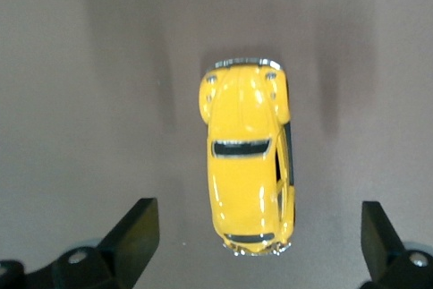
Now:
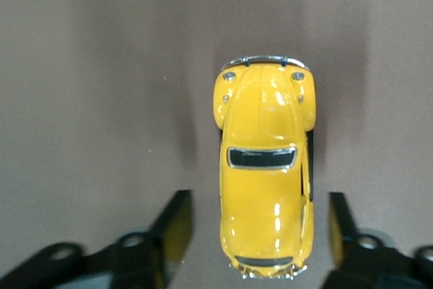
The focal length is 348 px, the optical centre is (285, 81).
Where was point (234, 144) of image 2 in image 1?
[217, 137]
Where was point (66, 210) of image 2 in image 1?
[80, 201]
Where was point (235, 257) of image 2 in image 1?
[225, 235]
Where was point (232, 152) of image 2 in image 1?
[215, 145]
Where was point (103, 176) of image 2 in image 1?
[110, 170]
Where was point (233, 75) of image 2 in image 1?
[215, 78]
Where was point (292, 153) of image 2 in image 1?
[267, 143]
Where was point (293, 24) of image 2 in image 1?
[267, 29]
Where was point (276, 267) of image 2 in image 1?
[264, 243]
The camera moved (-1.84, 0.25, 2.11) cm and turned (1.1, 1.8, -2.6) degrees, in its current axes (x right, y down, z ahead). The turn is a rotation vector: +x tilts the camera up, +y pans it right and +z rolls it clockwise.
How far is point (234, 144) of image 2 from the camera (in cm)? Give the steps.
Match in image 1: (217, 137)
Lens distortion: small
Corrected for the turn = (217, 137) rotated by (-1.1, -1.8, 2.6) degrees = (203, 141)
Parallax in x = 203 - 234 = -31 px
Pixels from centre = 203 - 285 = -82 px
Depth = (focal length · move right - pixels from centre · move ahead) / parallax = (348 · (-1.84) - (-82) · 2.11) / (-31) = (-640.32 - (-173.02)) / (-31) = -467.3 / (-31) = 15.1 cm
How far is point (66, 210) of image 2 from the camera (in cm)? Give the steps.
Match in image 1: (80, 201)
Lens distortion: small
Corrected for the turn = (80, 201) rotated by (-1.1, -1.8, 2.6) degrees = (58, 201)
Parallax in y = 201 - 210 = -9 px, too small to triangulate
Depth ≈ 18.6 cm
